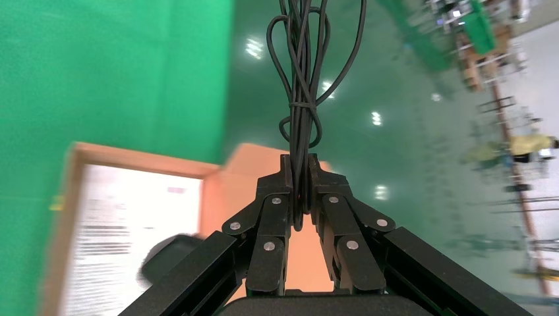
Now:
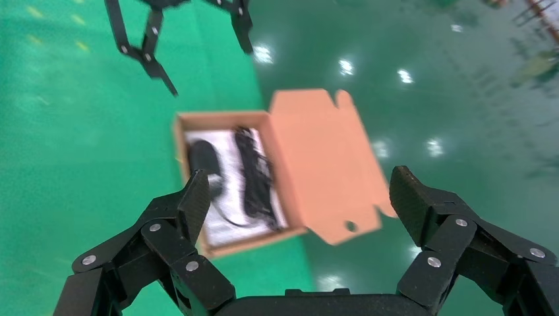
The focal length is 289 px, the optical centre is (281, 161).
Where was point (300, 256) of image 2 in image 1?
out of view
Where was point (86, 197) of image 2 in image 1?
out of view
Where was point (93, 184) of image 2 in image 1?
out of view
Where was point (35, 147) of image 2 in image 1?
out of view
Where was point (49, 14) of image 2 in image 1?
out of view
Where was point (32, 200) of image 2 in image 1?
out of view
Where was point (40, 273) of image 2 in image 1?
out of view
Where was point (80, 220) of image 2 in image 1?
out of view
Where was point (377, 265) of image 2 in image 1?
out of view
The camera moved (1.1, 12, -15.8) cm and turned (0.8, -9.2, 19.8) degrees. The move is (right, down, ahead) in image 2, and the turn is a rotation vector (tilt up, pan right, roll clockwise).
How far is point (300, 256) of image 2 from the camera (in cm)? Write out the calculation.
In image 1: out of view, so can't triangulate
Estimated depth ≈ 53.8 cm
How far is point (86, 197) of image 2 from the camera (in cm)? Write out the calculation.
In image 1: out of view, so can't triangulate
Estimated depth ≈ 41.8 cm
